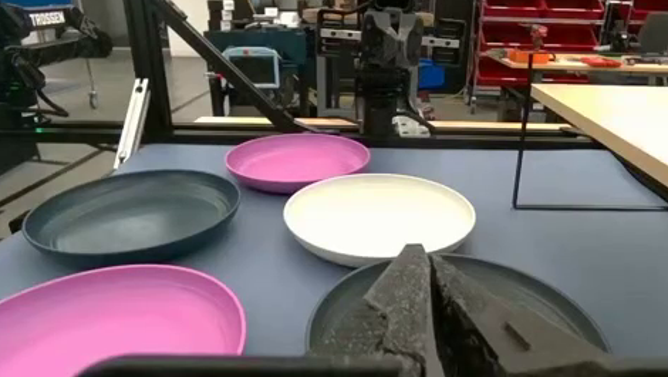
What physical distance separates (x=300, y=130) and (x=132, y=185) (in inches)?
11.57

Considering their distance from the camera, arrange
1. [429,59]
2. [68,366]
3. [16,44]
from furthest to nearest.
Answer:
1. [16,44]
2. [429,59]
3. [68,366]

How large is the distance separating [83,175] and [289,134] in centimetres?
294.9

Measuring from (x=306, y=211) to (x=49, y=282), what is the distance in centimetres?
23.0

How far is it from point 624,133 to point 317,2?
3.26 meters

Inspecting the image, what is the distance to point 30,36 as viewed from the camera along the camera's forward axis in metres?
0.85

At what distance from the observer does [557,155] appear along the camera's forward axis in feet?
2.25

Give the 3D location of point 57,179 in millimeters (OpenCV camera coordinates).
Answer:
(-1786, -57, 3146)

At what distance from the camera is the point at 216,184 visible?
0.55 m

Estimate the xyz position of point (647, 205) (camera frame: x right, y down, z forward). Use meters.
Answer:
(0.380, 0.021, 0.522)

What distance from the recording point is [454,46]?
0.57 metres

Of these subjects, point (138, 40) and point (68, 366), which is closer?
point (68, 366)

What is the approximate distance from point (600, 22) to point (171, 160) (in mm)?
4051

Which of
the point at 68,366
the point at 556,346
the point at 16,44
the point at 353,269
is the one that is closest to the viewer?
the point at 556,346

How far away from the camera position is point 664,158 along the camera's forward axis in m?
0.26

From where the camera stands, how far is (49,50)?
2.836 feet

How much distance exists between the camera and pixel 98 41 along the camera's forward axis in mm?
1004

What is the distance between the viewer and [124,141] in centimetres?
70.9

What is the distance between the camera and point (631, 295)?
36.6 centimetres

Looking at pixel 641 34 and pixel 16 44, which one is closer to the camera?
pixel 16 44

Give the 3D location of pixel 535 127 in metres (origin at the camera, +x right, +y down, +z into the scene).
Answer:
(0.358, -0.109, 0.785)

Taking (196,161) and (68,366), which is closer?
(68,366)

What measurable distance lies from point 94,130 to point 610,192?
808 mm
